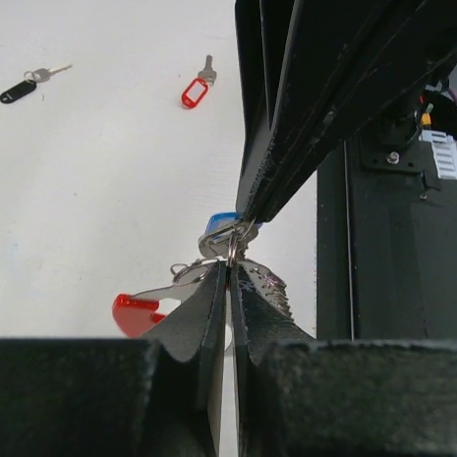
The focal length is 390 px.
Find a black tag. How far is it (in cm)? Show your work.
Location: (26, 87)
Opposite edges: (1, 101), (35, 82)
Apparent span = √((35 - 1)² + (101 - 82)²) = 39 px
True span ≈ 4.7 cm
Depth = focal length × true span / apparent span = 390 × 4.7 / 39 = 47.0 cm
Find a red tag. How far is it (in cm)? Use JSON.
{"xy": [196, 90], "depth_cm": 48.3}
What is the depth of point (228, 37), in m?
0.54
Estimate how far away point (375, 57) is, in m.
0.09
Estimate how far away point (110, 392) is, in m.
0.03
